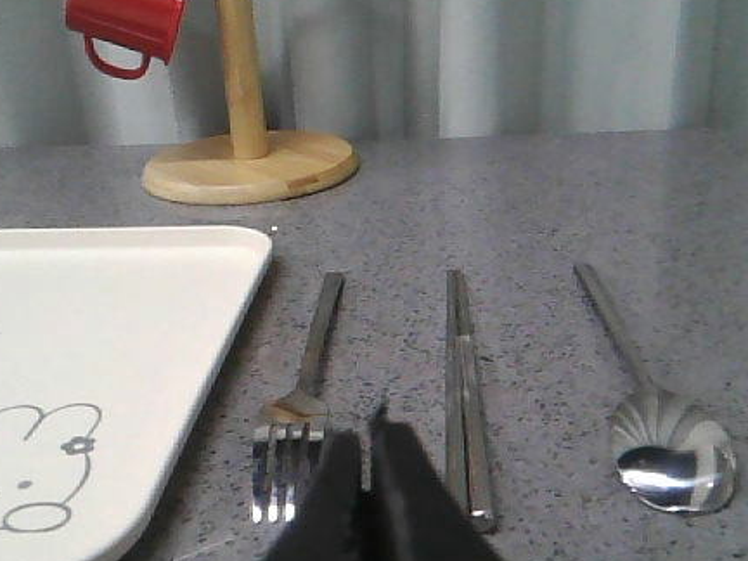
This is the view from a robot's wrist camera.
If the spoon at x=676, y=459 stays put and the fork at x=286, y=447 is nudged sideways toward it, is the fork at x=286, y=447 nudged right or left? right
Filling the blank in 'the spoon at x=676, y=459 is to the ___ of the fork at x=286, y=447', which word makes it true, right or left? right
